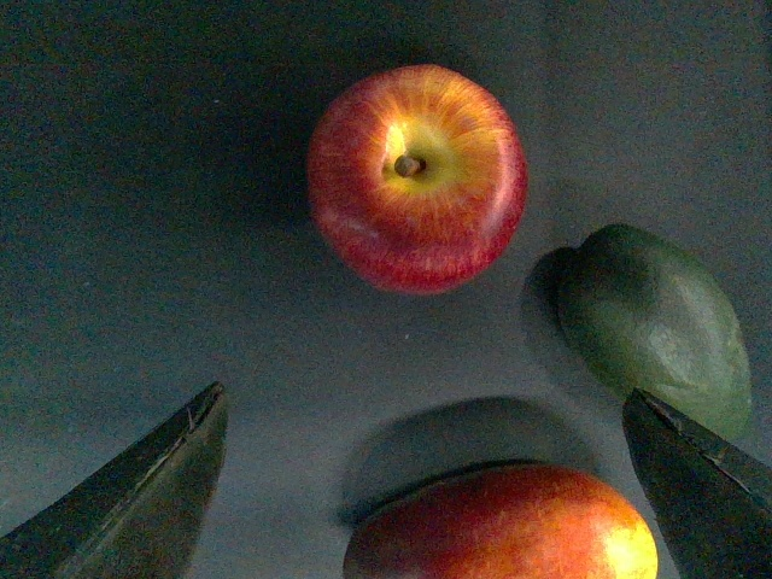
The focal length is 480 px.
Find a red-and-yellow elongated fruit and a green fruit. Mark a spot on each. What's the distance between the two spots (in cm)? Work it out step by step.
Red-and-yellow elongated fruit: at (507, 525), depth: about 17.5 cm
Green fruit: at (658, 321), depth: about 17.5 cm
Gap across the image: about 9.3 cm
Depth gap = 17.5 - 17.5 = 0.0 cm
Total distance = sqrt(gap across the image^2 + depth gap^2) = sqrt(9.3^2 + 0.0^2) = 9.3 cm
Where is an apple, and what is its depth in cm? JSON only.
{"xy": [416, 177], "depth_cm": 15.6}
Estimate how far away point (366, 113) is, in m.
0.156
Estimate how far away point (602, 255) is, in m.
0.185
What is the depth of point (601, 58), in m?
0.218
